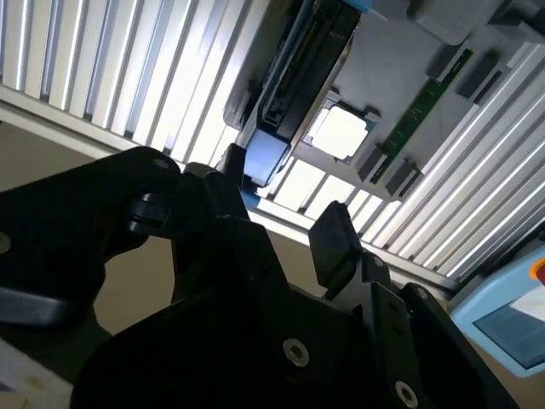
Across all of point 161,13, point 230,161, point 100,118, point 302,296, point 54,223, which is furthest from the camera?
point 100,118

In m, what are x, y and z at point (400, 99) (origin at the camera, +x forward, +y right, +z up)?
(0.305, 0.118, 0.094)

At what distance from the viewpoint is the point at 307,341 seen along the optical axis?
69mm

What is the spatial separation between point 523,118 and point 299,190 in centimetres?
22.8

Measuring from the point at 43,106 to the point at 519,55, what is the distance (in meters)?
0.440

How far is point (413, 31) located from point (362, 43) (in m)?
0.042

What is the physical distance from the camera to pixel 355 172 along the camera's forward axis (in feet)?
1.137

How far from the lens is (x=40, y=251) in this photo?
0.210 feet

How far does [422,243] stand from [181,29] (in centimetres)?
34.8

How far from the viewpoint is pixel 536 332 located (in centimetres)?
44.1

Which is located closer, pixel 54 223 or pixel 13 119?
pixel 54 223

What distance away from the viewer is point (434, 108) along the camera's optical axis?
287 mm

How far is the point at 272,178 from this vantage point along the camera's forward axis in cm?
18.4

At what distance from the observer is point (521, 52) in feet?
0.950

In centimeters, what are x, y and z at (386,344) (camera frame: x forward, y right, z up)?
(7.8, 2.7, -3.3)

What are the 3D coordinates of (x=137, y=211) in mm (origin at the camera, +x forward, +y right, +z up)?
(95, -38, -2)

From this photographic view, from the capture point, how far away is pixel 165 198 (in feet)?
0.324

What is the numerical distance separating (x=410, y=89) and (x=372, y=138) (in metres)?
0.054

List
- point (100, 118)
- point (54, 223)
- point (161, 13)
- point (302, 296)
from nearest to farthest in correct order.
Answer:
point (54, 223) < point (302, 296) < point (161, 13) < point (100, 118)

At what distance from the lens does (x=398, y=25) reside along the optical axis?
0.274 m

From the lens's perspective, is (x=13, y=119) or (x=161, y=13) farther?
(x=13, y=119)

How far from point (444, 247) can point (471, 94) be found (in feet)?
0.649

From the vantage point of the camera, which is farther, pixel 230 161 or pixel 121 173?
pixel 230 161
